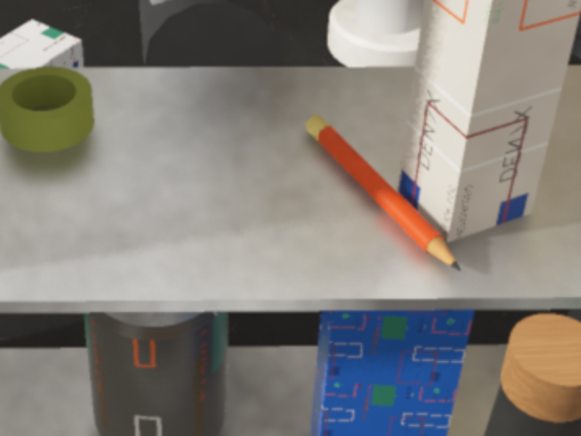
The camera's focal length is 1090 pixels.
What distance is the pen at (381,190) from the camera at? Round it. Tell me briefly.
I'd say 0.50 metres.
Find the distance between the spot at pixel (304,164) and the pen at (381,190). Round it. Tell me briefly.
roughly 0.05 metres
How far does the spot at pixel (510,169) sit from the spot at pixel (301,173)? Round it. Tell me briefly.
Close to 0.10 metres.
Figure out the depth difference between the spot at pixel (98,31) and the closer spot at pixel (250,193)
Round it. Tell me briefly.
About 0.54 metres.
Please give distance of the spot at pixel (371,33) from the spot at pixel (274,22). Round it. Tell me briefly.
Straight line: 0.12 metres.
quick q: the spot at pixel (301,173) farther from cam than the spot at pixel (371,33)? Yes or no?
no
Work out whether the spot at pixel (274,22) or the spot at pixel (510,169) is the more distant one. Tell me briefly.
My answer is the spot at pixel (274,22).
